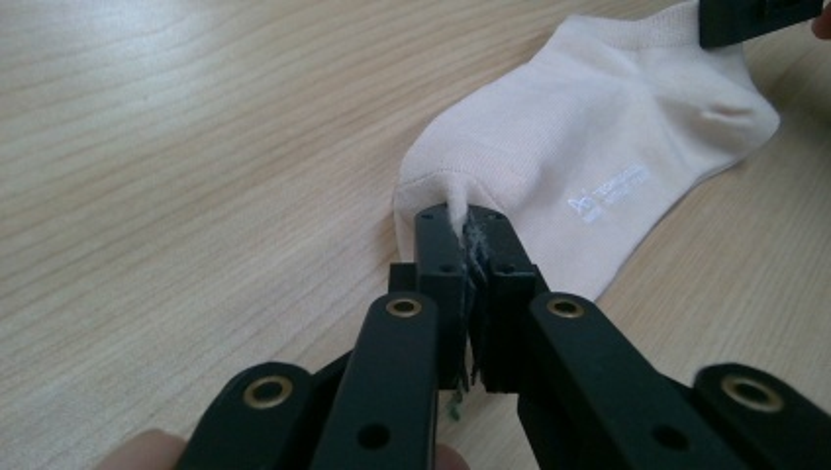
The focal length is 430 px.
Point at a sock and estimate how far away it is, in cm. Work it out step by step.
Location: (581, 141)
Edges: (502, 77), (646, 232)
Span in the image = sqrt((646 - 502)**2 + (232 - 77)**2) = 212 px
Actual span ~ 7.8 cm
Distance from the camera = focal length * actual span / span in the image = 430 * 7.8 / 212 = 15.8 cm
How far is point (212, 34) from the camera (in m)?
0.153
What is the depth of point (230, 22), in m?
0.158
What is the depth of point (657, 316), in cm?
13.9
